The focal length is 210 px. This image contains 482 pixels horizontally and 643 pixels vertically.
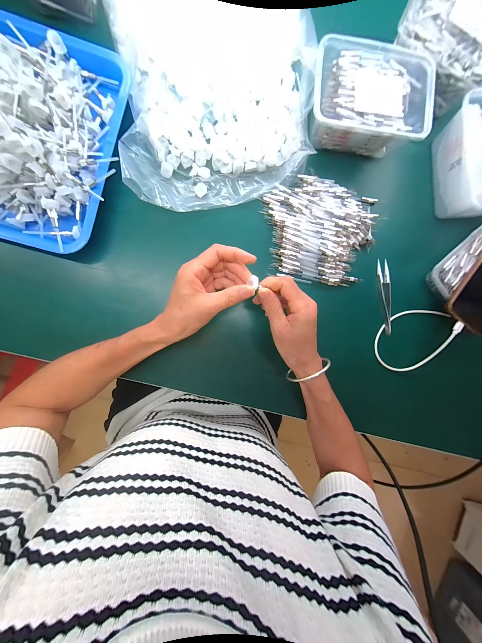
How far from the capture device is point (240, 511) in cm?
20.2

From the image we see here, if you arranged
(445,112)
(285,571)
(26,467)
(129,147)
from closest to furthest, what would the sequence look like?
(285,571) < (26,467) < (129,147) < (445,112)

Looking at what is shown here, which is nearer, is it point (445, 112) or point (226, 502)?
point (226, 502)

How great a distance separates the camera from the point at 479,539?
119.2 cm

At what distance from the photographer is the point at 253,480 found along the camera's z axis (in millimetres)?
231

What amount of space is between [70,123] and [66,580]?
47.8 cm

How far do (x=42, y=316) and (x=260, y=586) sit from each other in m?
0.400

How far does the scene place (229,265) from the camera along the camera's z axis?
0.829 ft

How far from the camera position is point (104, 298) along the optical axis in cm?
31.3

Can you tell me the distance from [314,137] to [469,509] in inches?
85.95

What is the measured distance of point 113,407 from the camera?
0.458m

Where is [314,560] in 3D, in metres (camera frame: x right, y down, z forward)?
(0.066, 0.213, 0.186)

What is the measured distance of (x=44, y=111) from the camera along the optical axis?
0.267 m

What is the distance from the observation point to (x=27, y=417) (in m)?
0.237

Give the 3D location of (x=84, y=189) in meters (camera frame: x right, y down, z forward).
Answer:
(-0.211, -0.178, 0.282)

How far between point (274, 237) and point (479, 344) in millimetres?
517

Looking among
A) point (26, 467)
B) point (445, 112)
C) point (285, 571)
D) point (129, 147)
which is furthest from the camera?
point (445, 112)

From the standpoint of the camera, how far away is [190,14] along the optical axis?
0.325 meters

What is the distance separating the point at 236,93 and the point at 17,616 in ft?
1.909

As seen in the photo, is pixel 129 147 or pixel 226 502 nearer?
pixel 226 502

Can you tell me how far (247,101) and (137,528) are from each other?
53.9cm

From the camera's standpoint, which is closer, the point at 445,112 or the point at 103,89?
the point at 103,89

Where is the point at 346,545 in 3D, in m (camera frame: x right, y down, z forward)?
(0.105, 0.222, 0.208)
